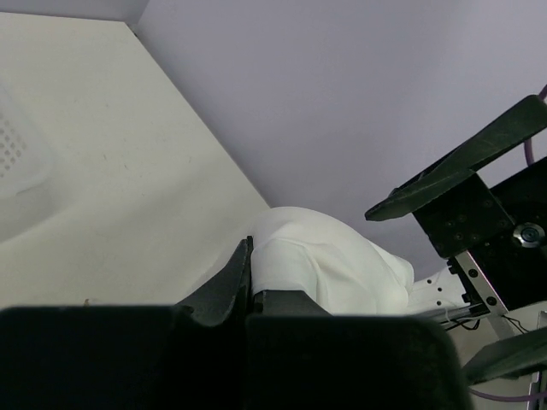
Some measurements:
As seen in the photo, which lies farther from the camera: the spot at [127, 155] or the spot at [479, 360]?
The spot at [127, 155], by depth.
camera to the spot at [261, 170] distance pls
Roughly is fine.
I'd estimate 84 cm.
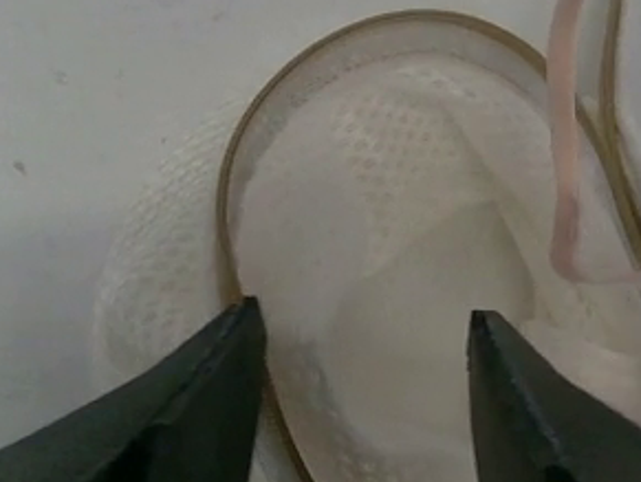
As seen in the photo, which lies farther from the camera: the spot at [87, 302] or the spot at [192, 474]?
The spot at [87, 302], by depth.
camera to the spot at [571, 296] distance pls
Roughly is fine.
I'd estimate 25 cm.
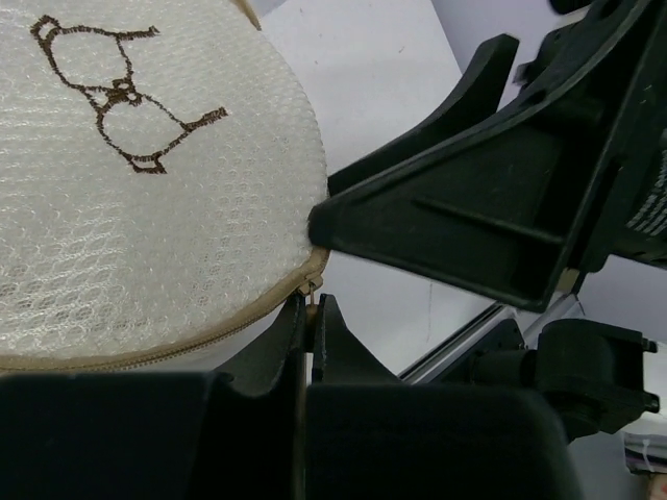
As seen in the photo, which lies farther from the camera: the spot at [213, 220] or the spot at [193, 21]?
The spot at [193, 21], by depth.
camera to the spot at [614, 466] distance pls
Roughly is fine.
I'd estimate 56 cm.
